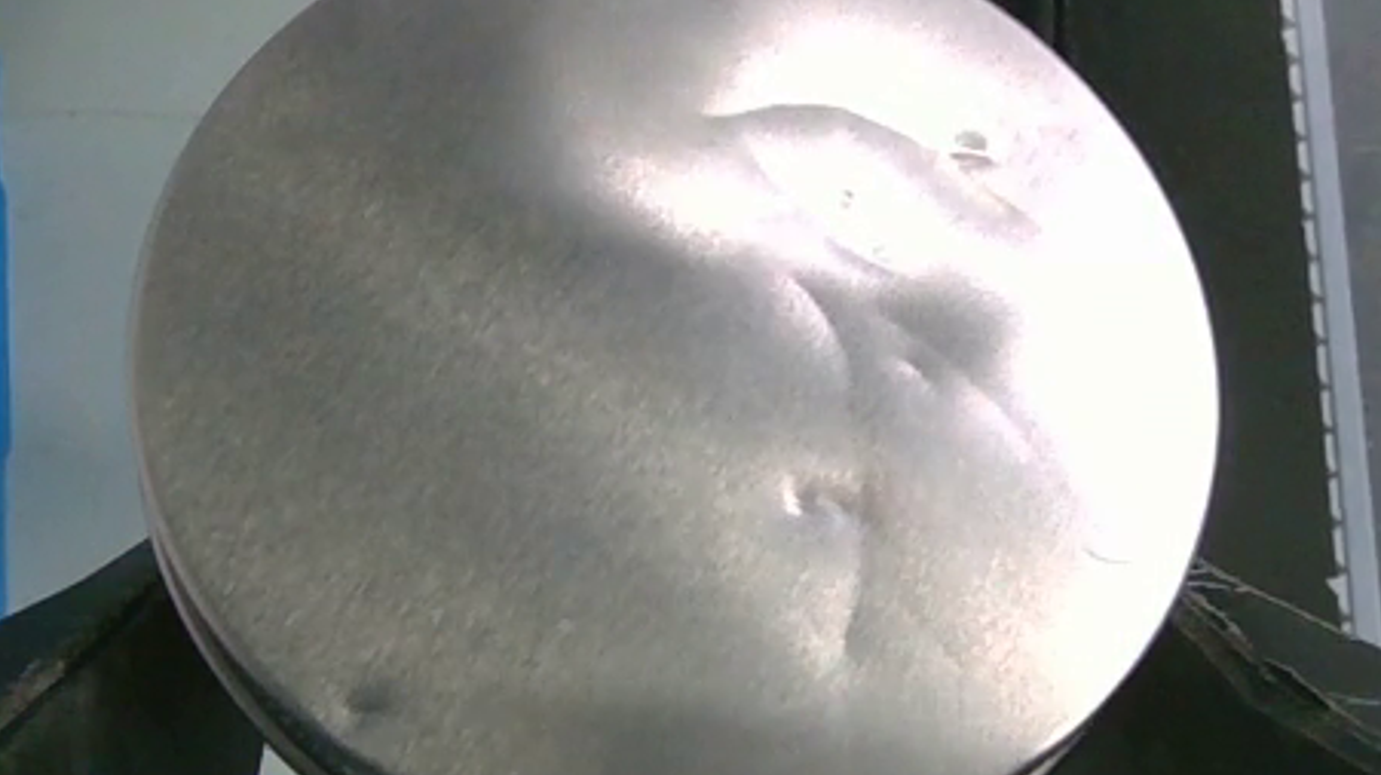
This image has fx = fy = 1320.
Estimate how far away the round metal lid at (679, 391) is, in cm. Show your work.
Real size ≈ 7.8 cm
Edges: (135, 411), (1212, 373)
Apparent size = √((1212 − 135)² + (411 − 373)²) = 1078 px
Distance = focal length × real size ÷ apparent size = 1320 × 7.8 ÷ 1078 = 9.6 cm
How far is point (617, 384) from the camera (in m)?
0.094
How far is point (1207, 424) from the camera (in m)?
0.096
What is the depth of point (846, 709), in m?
0.085
